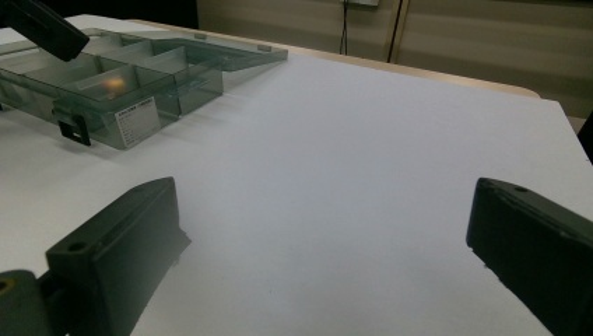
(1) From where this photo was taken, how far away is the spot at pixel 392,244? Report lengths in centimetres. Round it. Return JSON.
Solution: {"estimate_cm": 17}
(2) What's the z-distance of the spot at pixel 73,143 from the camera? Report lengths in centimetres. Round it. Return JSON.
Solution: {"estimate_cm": 23}
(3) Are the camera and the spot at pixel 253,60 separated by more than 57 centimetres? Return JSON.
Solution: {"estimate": false}
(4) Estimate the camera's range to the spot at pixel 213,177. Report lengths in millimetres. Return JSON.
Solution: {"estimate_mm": 208}
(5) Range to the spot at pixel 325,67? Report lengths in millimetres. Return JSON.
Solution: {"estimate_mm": 393}
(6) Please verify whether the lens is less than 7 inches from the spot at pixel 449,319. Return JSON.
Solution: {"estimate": true}
